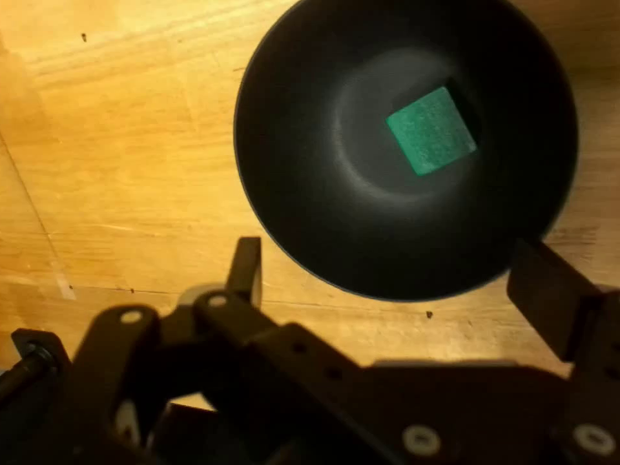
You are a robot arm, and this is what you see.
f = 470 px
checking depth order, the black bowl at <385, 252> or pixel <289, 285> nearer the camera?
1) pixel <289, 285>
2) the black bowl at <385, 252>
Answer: 2)
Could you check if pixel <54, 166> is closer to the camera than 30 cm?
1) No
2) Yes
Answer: 1)
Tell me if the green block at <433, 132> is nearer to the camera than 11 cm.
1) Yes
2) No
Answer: 2)
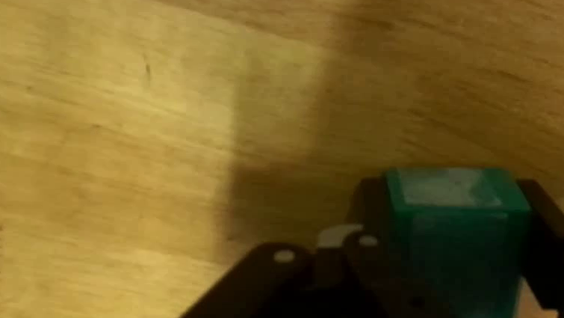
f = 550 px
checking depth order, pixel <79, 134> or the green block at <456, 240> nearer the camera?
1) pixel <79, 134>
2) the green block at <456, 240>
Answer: 2)
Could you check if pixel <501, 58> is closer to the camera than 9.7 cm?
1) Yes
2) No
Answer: 2)
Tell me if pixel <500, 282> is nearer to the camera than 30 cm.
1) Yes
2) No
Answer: 1)
